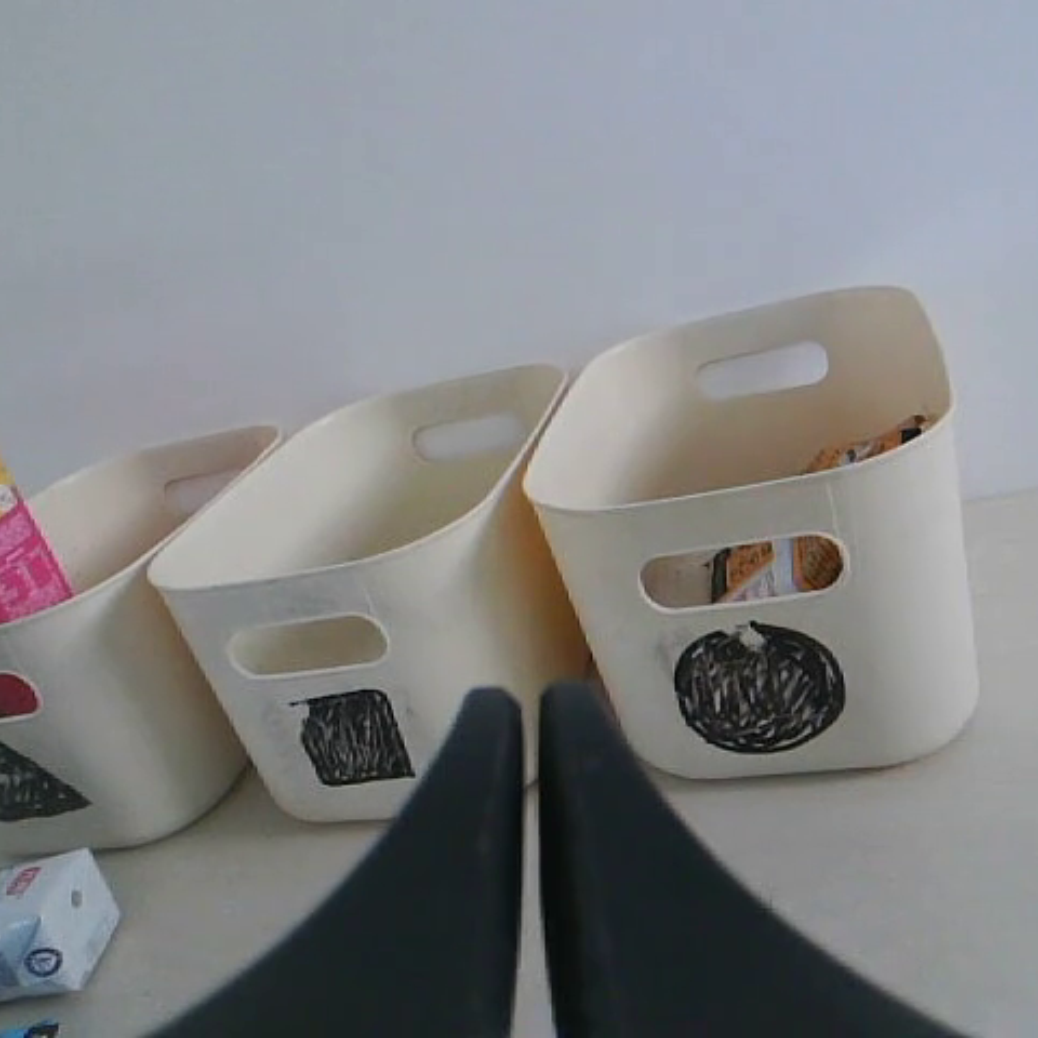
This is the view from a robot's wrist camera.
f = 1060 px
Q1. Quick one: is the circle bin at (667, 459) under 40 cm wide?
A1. Yes

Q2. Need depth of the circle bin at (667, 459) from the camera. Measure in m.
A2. 0.641 m, roughly.

